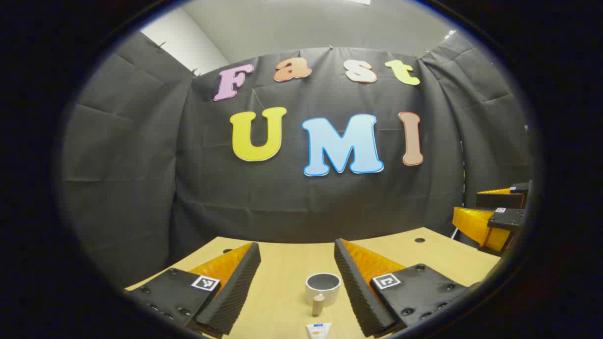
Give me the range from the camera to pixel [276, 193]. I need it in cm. Roughly 68.2 cm.
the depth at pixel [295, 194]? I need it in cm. Roughly 67.6 cm.
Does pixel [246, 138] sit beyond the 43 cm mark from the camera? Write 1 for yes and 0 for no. 1
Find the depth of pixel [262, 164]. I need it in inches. Roughly 27.2 in.
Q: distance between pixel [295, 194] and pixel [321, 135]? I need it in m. Roughly 0.309 m.
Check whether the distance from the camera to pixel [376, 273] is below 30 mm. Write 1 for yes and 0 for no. 0
